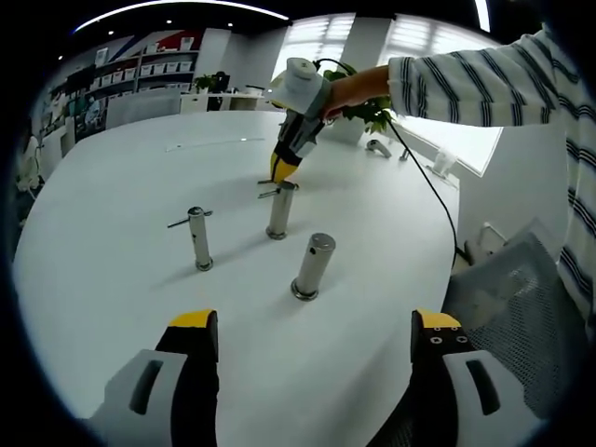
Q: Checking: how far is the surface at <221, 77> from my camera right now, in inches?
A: 91.3 in
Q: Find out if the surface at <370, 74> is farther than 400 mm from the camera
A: no
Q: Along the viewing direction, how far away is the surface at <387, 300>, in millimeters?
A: 196 mm
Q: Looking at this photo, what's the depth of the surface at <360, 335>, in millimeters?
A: 156 mm
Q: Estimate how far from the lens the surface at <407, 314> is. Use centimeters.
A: 18.5 cm
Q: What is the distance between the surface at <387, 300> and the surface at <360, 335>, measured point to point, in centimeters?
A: 5.9 cm
